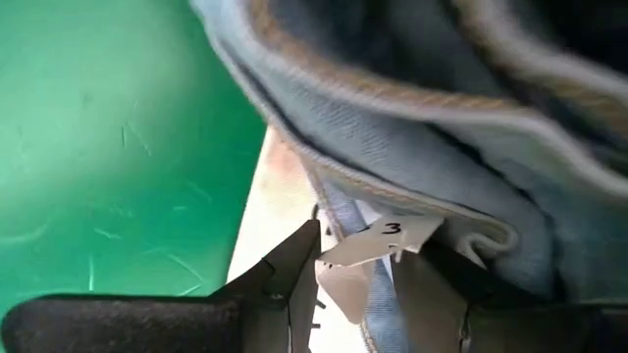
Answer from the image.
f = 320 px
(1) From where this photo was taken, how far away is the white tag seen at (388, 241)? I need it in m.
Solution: 0.09 meters.
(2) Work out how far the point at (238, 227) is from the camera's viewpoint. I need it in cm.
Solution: 12 centimeters.
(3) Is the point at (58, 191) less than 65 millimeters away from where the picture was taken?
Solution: Nope.
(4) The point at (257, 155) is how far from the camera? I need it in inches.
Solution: 5 inches.
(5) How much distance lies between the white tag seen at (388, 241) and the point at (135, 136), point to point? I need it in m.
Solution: 0.09 meters.
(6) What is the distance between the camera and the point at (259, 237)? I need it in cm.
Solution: 12 centimeters.
